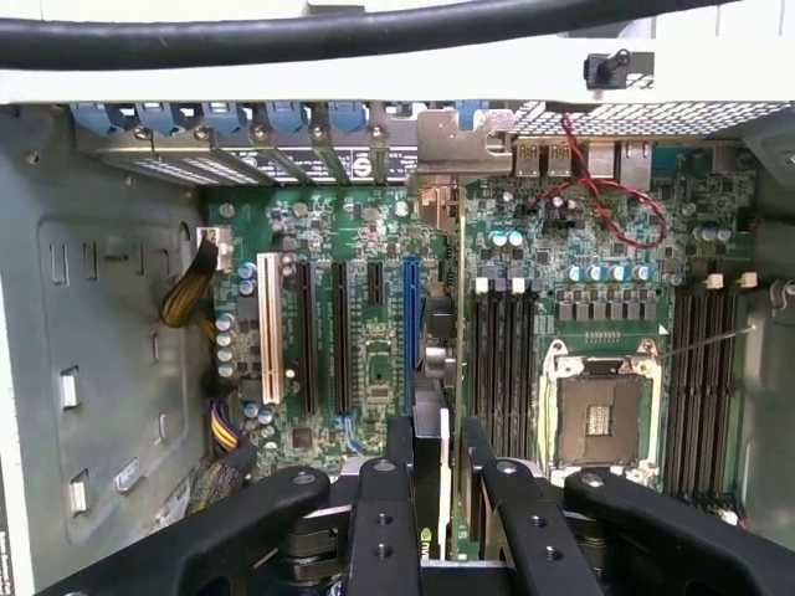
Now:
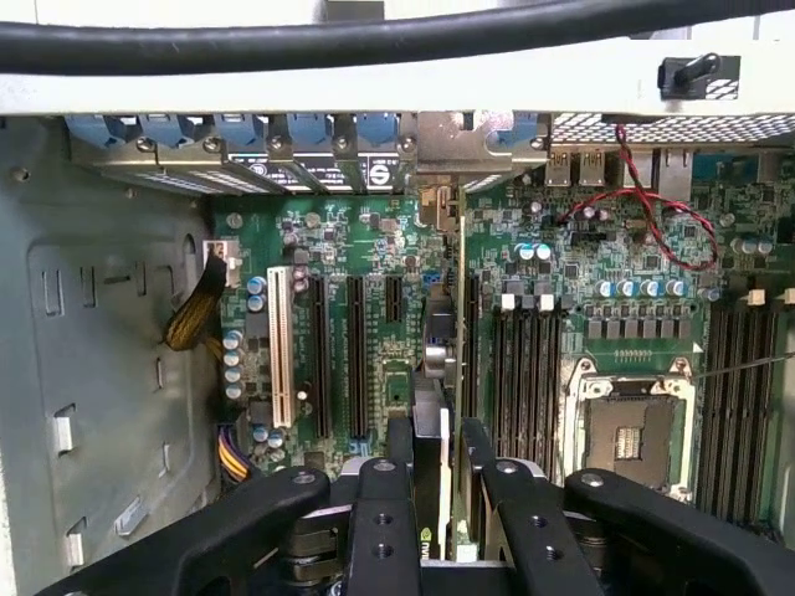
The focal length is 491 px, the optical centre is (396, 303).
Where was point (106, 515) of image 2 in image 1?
[106, 471]
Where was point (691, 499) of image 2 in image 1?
[658, 474]
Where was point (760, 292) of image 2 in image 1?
[719, 276]
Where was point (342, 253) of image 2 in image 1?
[327, 241]
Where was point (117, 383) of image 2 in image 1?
[116, 352]
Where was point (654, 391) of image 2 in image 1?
[622, 371]
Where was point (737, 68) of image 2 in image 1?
[651, 63]
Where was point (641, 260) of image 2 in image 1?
[608, 246]
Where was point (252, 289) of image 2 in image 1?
[243, 274]
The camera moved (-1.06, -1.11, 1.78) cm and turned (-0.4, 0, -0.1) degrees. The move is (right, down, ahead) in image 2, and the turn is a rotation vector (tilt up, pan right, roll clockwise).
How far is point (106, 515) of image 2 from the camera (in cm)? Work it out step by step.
In image 1: (106, 471)
Lens distortion: small
With the camera's turn undone = (106, 471) rotated by (0.4, 0, 0.1) degrees = (106, 467)
Parallax in y = 467 - 515 = -48 px
Pixels from centre = 467 - 303 = 164 px
Depth = (focal length * move down - pixels from centre * move ahead) / parallax = (491 * (-1.11) - 164 * 1.78) / (-48) = (-545.01 - 291.92) / (-48) = -836.93 / (-48) = 17.4 cm
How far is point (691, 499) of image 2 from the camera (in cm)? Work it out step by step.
In image 1: (658, 474)
Lens distortion: small
With the camera's turn undone = (658, 474) rotated by (0.4, 0, 0.1) degrees = (657, 471)
Parallax in x = 657 - 691 = -34 px
Pixels from centre = 657 - 396 = 261 px
Depth = (focal length * move right - pixels from centre * move ahead) / parallax = (491 * (-1.06) - 261 * 1.78) / (-34) = (-520.46 - 464.58) / (-34) = -985.04 / (-34) = 29.0 cm
